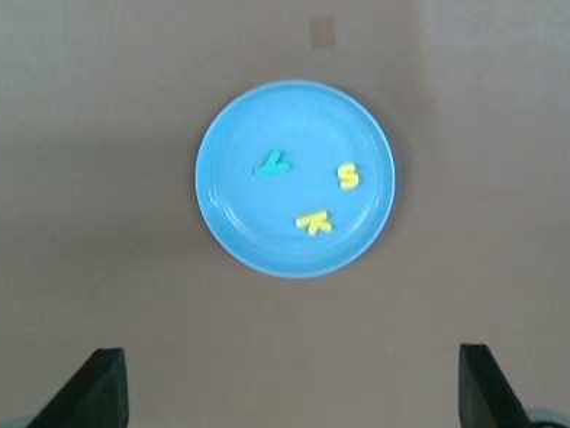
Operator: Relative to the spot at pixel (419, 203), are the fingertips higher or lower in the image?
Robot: lower
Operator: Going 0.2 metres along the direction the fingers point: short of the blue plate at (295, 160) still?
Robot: yes
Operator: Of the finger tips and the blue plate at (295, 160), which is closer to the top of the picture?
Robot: the blue plate at (295, 160)
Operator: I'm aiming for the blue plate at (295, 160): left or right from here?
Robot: left
